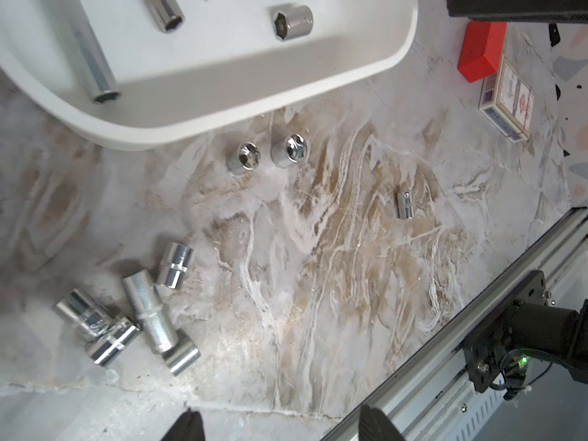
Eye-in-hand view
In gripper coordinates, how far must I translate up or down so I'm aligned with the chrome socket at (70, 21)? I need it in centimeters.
11.4 cm up.
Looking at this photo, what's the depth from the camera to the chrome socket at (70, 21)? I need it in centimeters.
Roughly 15.4 cm.
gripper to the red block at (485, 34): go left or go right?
Right.
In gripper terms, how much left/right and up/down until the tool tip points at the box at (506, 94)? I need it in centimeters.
26.3 cm to the right and 7.8 cm up.
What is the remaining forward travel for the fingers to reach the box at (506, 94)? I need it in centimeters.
Roughly 34.0 cm.
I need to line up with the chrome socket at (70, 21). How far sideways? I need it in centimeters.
10.6 cm to the left.
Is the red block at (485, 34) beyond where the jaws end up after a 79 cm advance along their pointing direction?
No.
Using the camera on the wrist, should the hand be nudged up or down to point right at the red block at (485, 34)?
Up.
